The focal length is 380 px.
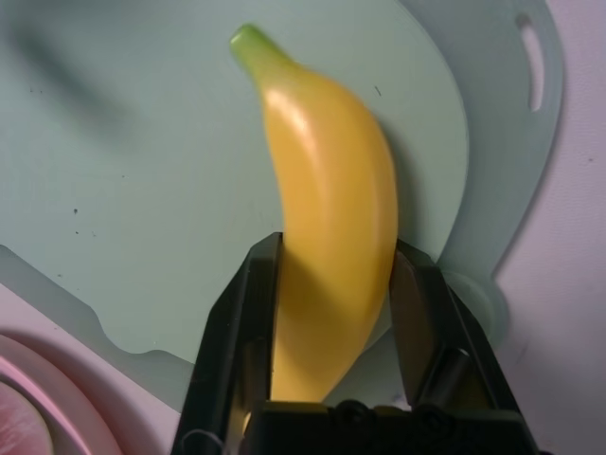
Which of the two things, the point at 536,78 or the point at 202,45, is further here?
the point at 202,45

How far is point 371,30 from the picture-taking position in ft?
0.420

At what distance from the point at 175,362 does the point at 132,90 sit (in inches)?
4.98

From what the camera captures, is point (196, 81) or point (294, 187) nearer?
point (294, 187)

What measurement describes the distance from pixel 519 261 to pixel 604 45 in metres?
0.070

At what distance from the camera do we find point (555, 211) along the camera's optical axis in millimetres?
125

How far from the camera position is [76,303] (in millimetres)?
191

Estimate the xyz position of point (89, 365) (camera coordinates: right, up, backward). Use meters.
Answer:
(-0.114, -0.073, -0.198)

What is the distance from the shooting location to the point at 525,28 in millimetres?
113

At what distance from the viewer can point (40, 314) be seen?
201mm

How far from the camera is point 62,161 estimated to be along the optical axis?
0.585 ft

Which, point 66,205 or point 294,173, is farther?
point 66,205

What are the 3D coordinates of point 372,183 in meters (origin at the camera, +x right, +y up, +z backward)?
(0.020, 0.013, -0.106)

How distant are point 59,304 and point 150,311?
0.058 metres

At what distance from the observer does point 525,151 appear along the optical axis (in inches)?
4.72

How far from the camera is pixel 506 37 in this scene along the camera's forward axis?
4.54 inches

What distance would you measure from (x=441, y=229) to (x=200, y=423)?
10.3cm

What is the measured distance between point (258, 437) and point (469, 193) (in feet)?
0.350

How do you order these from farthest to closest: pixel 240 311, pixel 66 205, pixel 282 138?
pixel 66 205, pixel 282 138, pixel 240 311

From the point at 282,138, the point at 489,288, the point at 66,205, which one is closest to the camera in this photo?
the point at 282,138

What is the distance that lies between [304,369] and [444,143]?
9.1 centimetres

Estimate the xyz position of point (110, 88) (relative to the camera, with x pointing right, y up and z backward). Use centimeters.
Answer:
(-8.5, 6.2, -16.5)

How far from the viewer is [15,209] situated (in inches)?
7.54
